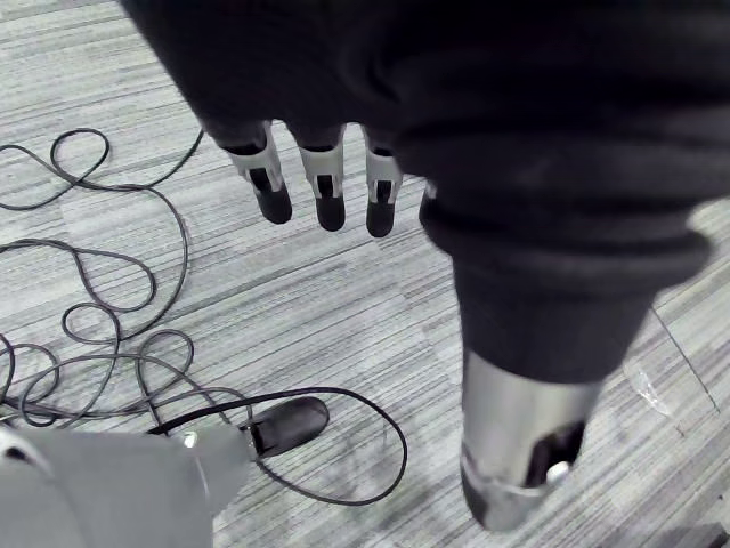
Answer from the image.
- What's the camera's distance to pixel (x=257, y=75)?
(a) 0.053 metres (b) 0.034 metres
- (a) 0.053 metres
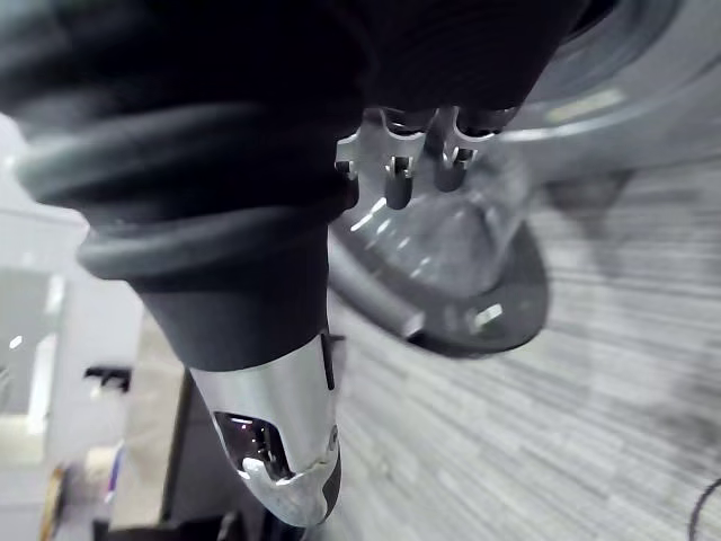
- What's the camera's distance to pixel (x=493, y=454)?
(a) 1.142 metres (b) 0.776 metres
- (b) 0.776 metres
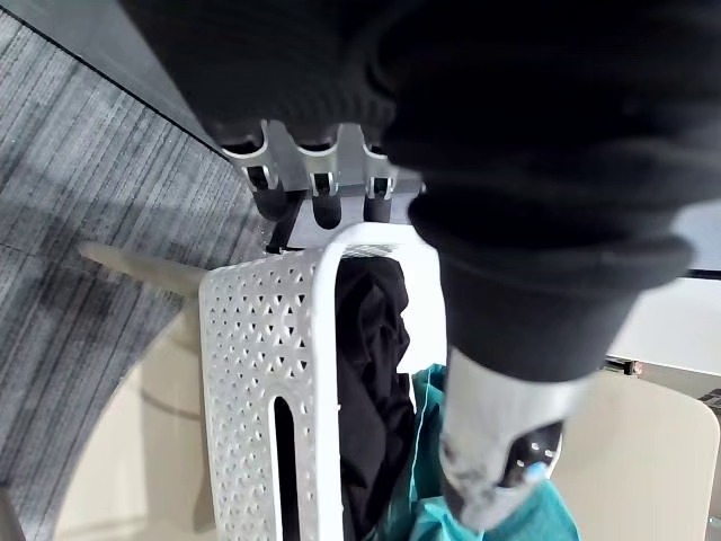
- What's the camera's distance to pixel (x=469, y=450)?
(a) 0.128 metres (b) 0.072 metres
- (b) 0.072 metres
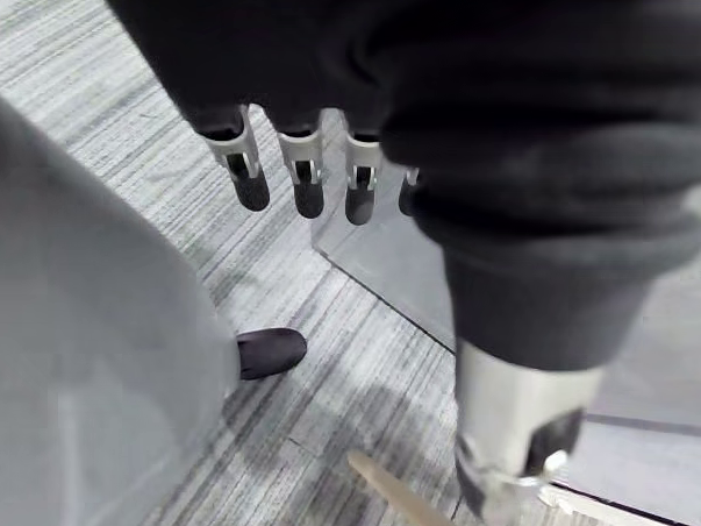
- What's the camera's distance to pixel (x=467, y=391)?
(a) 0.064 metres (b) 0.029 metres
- (a) 0.064 metres
